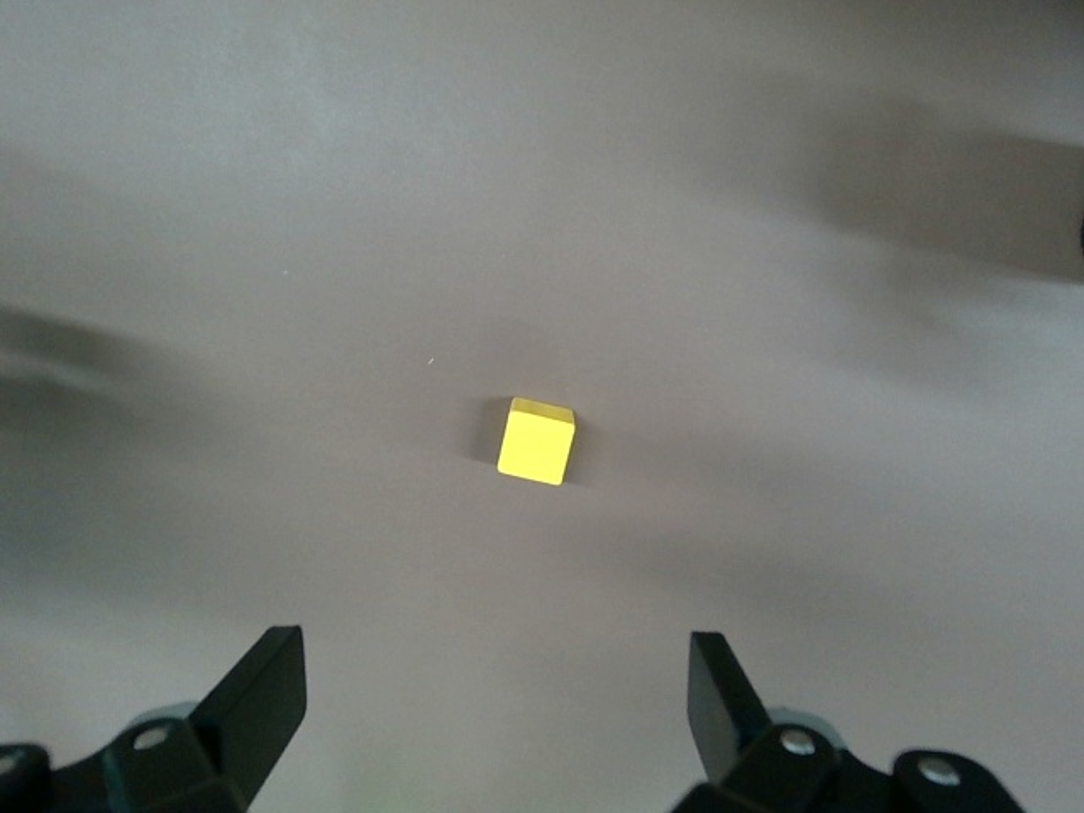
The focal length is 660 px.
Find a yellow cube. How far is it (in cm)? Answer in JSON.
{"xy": [539, 431], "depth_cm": 48.5}
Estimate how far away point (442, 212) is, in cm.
49.4
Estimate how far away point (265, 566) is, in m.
0.568
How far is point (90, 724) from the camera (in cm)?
61.0
